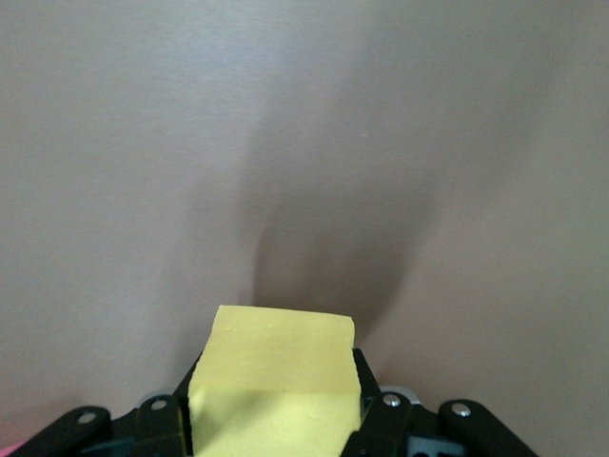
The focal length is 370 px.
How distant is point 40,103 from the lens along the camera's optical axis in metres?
0.175

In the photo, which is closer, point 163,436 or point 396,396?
point 163,436

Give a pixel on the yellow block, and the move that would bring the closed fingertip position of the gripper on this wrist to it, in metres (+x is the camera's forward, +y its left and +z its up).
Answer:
(274, 382), offset (-0.051, -0.001, 0.013)

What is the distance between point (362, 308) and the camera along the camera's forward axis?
216 mm

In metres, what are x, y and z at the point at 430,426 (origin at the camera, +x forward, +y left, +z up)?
(0.108, -0.037, -0.058)

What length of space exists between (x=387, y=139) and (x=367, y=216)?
0.140 feet

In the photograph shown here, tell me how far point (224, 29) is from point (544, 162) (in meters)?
0.188

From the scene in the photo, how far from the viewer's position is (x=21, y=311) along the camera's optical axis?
196 mm

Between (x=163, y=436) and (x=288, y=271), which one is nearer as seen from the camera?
(x=163, y=436)

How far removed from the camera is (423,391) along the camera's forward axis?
23.3cm

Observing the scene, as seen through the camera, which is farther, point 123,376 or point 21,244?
point 123,376

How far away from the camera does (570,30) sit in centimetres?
19.4

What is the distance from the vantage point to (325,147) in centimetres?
19.4

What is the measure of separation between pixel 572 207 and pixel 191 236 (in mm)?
221

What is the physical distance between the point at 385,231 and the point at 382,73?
8.4 cm

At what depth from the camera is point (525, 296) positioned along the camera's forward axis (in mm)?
226

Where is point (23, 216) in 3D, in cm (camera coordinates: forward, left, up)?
(18.6, 14.4, 0.7)

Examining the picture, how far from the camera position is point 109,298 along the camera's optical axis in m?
0.199
